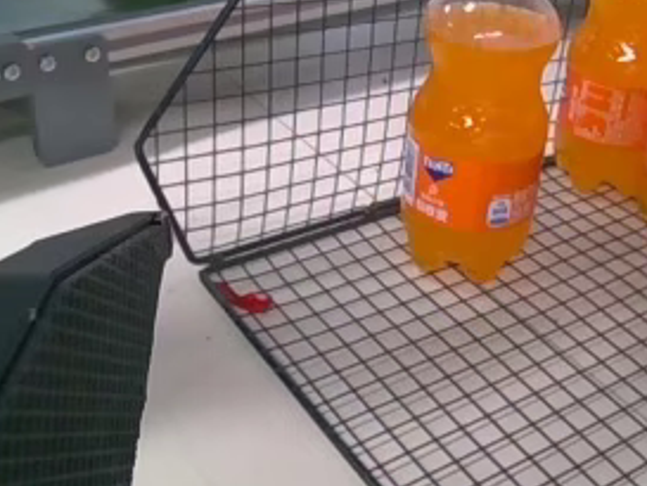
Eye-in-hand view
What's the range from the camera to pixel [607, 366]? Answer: In camera coordinates, pixel [607, 366] has a depth of 380 mm.
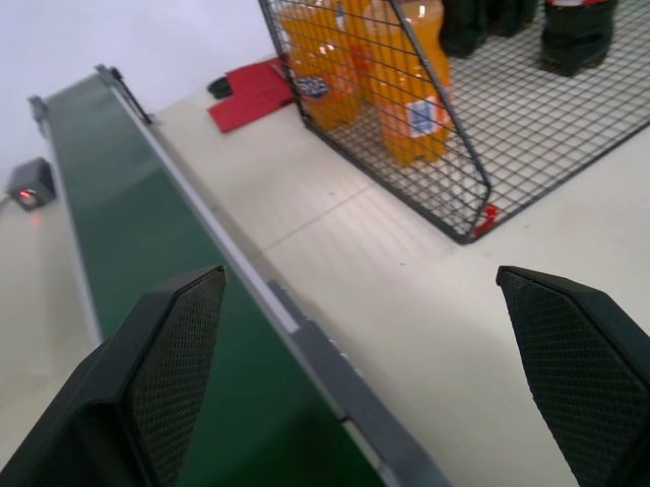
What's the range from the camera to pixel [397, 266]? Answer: In camera coordinates, pixel [397, 266] has a depth of 286 mm.
